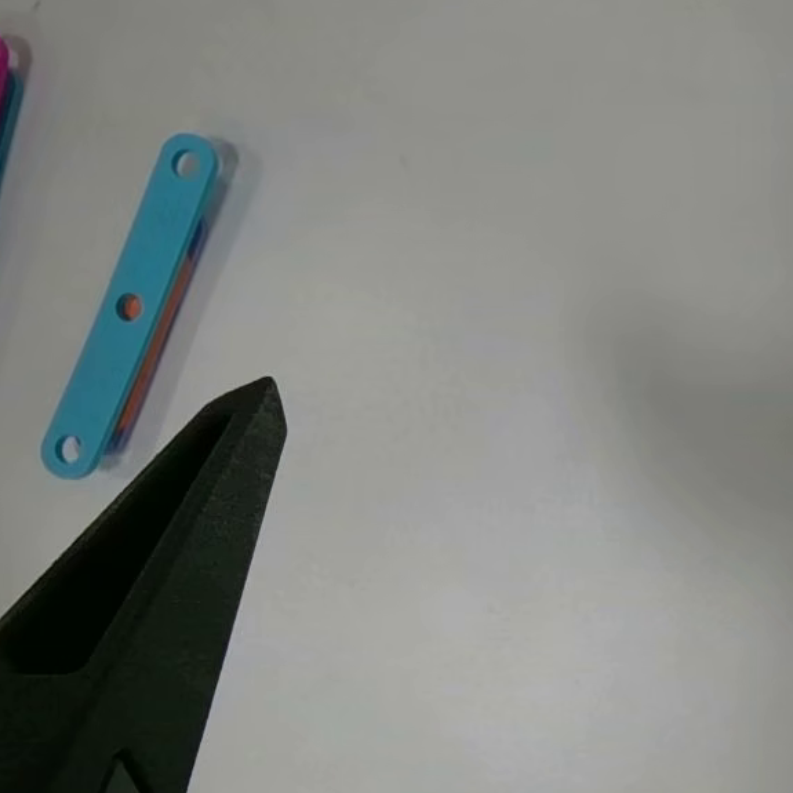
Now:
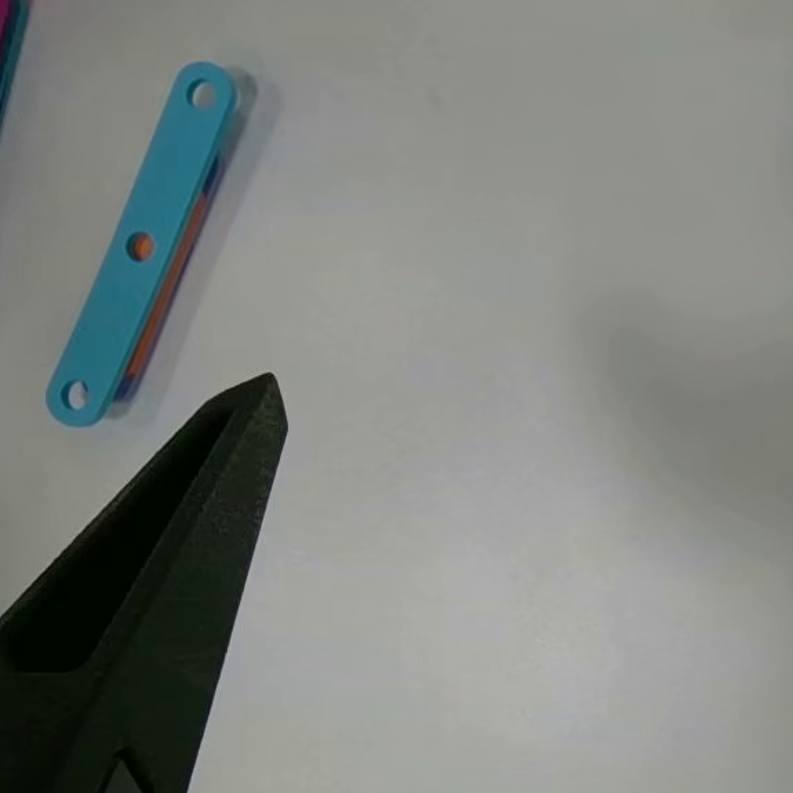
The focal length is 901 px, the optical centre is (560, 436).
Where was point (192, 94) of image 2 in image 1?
[176, 163]
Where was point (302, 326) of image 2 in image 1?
[283, 378]
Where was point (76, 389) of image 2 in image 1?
[69, 443]
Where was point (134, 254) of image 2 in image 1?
[123, 314]
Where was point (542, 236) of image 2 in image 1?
[507, 289]
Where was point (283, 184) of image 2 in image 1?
[263, 245]
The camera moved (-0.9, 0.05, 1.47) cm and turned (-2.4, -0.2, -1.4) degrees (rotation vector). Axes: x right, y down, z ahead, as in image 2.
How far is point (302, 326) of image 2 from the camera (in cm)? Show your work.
Same point in image 1: (283, 378)
Lens distortion: small
Corrected for the turn = (283, 378) rotated by (2.4, 0.2, 1.4) degrees = (287, 333)
Parallax in x = 287 - 302 = -15 px
Pixels from centre = 287 - 560 = -273 px
Depth = (focal length · move right - pixels from centre · move ahead) / parallax = (901 · (-0.9) - (-273) · 1.47) / (-15) = (-810.9 - (-401.31)) / (-15) = -409.59 / (-15) = 27.3 cm
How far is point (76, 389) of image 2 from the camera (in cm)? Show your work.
Same point in image 1: (69, 443)
Lens distortion: small
Corrected for the turn = (69, 443) rotated by (2.4, 0.2, 1.4) degrees = (73, 393)
Parallax in y = 393 - 389 = 4 px, too small to triangulate
Depth by eye ≈ 28.2 cm
